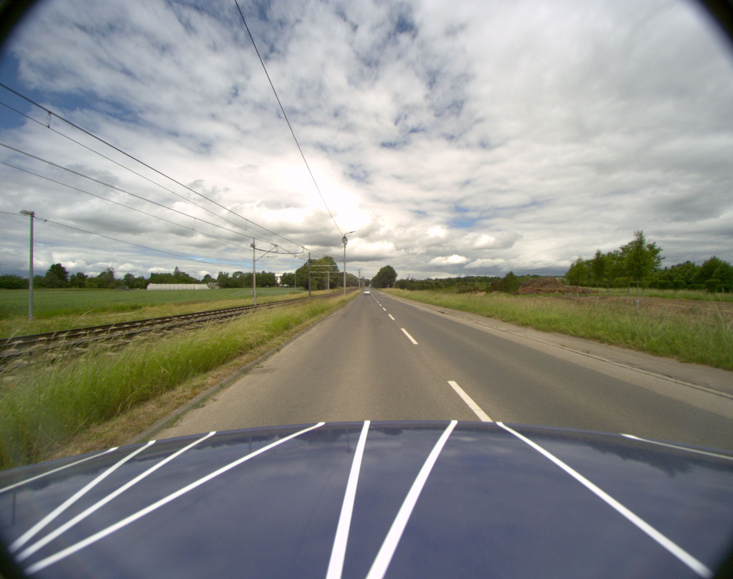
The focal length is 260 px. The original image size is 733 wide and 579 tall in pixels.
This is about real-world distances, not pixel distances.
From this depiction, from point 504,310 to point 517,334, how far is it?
4.38m

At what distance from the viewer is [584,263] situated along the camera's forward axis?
29.0 meters

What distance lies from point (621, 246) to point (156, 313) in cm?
3927

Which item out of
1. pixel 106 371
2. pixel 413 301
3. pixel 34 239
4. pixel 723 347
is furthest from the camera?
pixel 413 301

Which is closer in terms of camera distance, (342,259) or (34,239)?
(34,239)

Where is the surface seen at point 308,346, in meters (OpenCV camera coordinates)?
(-1.81, 1.65, 7.86)

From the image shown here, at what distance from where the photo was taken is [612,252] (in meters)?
27.6

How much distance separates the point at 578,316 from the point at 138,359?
13691 millimetres

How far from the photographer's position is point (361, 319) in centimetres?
1470

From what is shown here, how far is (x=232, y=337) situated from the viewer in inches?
204

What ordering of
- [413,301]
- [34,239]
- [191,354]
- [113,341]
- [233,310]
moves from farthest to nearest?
[413,301], [233,310], [34,239], [113,341], [191,354]

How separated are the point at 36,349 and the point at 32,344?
1.80m

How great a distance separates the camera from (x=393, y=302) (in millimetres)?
30595

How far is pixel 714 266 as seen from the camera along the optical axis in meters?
41.7

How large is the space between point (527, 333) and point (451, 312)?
8.01 m

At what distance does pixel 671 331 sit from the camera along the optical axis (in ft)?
22.5

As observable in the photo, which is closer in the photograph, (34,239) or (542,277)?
(34,239)

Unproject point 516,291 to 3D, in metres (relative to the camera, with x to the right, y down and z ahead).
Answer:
(27.45, -0.20, 47.59)

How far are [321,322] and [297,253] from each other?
876 inches

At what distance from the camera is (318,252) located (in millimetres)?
33023

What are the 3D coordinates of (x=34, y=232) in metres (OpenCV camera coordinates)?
(-16.89, -3.04, 13.05)

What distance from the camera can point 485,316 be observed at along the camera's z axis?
14221 mm

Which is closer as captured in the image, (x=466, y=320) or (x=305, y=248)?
(x=466, y=320)
